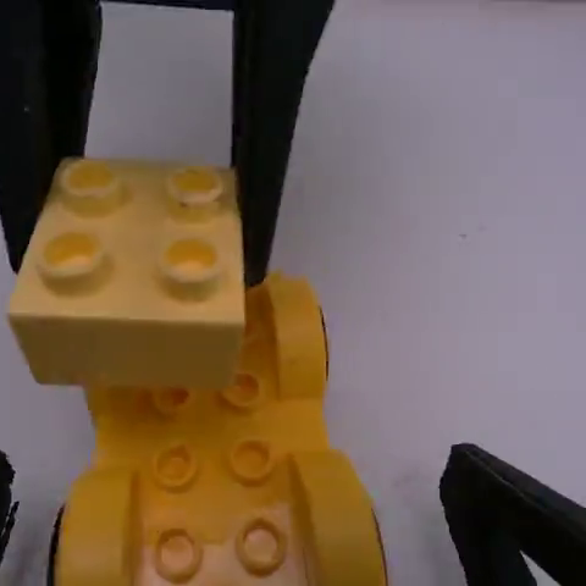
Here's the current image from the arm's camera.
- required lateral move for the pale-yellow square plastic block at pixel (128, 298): left
